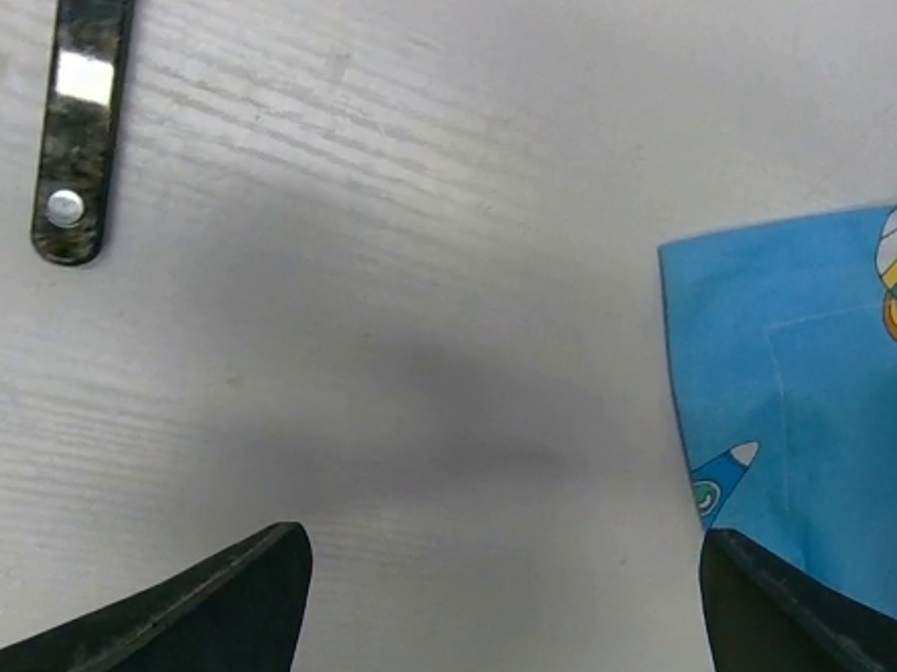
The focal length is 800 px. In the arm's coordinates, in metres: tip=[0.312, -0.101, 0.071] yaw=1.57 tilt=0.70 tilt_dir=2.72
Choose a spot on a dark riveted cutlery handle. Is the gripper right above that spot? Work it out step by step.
Dark riveted cutlery handle: pixel (76, 106)
Where the gripper would land: (440, 468)
Offset right in the image ≈ -0.072 m
Offset up in the image ≈ 0.081 m
Image right, in the arm's axes = (cos(yaw), sin(yaw)) = (cos(1.57), sin(1.57)) = (0.001, 1.000)
Image up, in the arm's axes = (-sin(yaw), cos(yaw)) = (-1.000, 0.001)
Move = offset right × image right + offset up × image up = -0.072 × (0.001, 1.000) + 0.081 × (-1.000, 0.001) = (-0.081, -0.072) m
Goal = tip + move = (0.312, -0.101) + (-0.081, -0.072) = (0.231, -0.173) m
Distance to move = √((-0.081)² + (-0.072)²) = 0.108 m
Lined up (within 0.02 m)? 0.108 ≥ 0.02, so no
